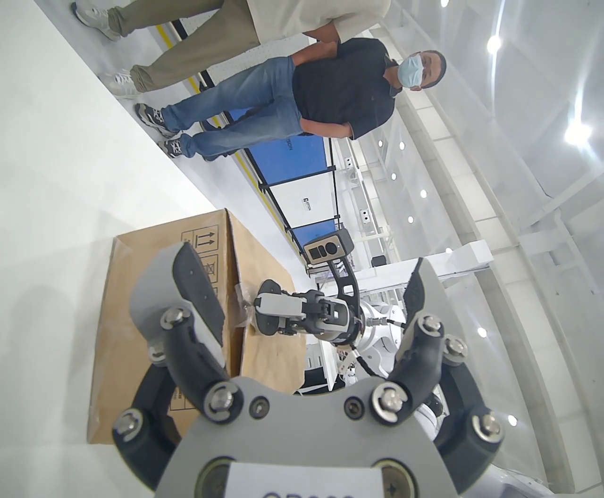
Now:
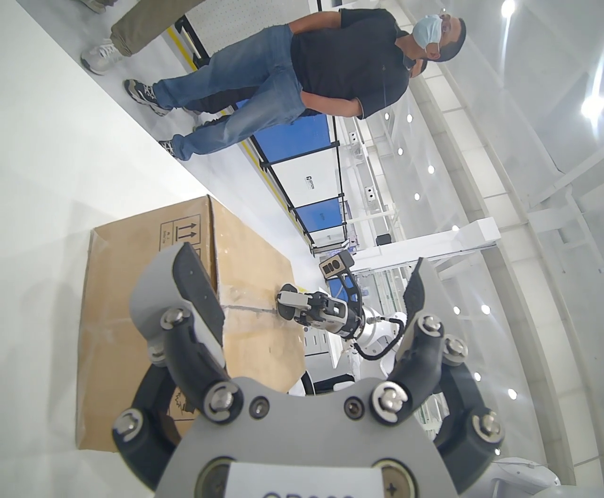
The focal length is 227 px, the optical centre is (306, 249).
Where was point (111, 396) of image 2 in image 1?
[127, 389]
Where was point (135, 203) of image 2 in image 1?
[151, 215]
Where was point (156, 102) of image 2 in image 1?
[164, 125]
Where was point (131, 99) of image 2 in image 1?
[141, 122]
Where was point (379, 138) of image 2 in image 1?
[373, 164]
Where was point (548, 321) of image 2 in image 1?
[544, 343]
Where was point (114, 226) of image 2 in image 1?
[137, 234]
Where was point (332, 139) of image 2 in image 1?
[328, 164]
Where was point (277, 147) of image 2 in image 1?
[276, 170]
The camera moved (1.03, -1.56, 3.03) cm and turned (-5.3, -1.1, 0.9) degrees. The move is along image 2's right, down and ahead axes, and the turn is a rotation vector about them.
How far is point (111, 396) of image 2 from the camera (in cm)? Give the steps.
Same point in image 1: (127, 389)
Lens distortion: too large to triangulate
Depth by eye ≈ 19.6 cm
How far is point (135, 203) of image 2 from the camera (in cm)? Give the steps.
Same point in image 1: (151, 215)
Lens distortion: too large to triangulate
Depth by eye ≈ 33.1 cm
